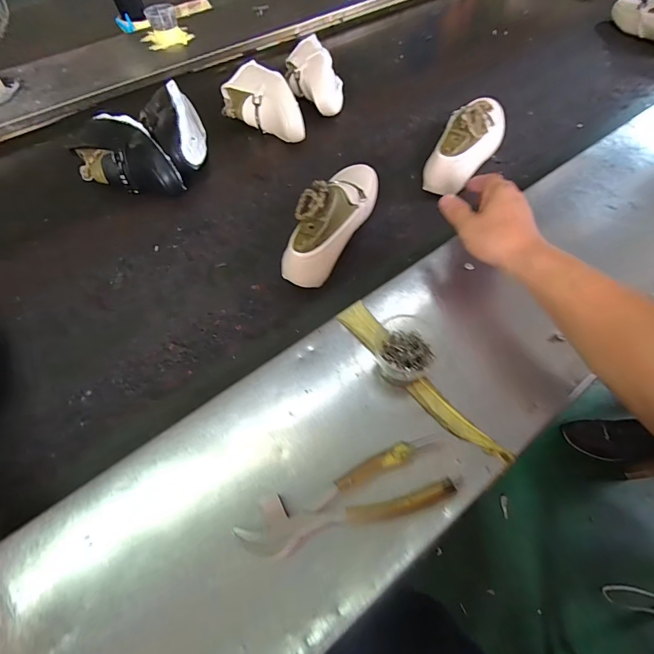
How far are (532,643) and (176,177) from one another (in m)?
1.154

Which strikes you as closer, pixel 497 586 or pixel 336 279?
pixel 336 279

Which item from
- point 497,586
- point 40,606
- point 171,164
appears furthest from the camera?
point 497,586

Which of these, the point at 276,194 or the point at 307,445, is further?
the point at 276,194

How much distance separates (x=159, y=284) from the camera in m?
0.506

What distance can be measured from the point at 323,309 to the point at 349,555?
10.91 inches

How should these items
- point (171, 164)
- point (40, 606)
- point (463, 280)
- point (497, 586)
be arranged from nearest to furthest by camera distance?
point (40, 606) < point (463, 280) < point (171, 164) < point (497, 586)

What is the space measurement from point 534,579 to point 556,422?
1.310 ft

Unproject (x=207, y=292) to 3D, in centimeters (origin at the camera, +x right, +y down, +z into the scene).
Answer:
(-15.8, -4.5, 49.2)

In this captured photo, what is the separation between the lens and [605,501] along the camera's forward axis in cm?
95.6

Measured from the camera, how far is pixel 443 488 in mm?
315

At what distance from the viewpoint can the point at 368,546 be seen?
1.017 ft

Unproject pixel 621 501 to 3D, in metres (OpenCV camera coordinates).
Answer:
(0.745, 0.441, 0.943)

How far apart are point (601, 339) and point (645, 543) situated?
3.073ft

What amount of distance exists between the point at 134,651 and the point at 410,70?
1.038 meters

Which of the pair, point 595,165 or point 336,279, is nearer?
point 336,279

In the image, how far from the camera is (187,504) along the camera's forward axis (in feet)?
1.067

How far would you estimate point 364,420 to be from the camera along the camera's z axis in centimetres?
35.9

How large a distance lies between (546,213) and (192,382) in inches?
21.34

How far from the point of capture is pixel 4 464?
37.8cm

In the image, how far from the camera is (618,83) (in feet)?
2.556

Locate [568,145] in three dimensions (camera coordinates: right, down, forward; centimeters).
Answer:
(42.1, -31.7, 65.0)

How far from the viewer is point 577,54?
32.83 inches
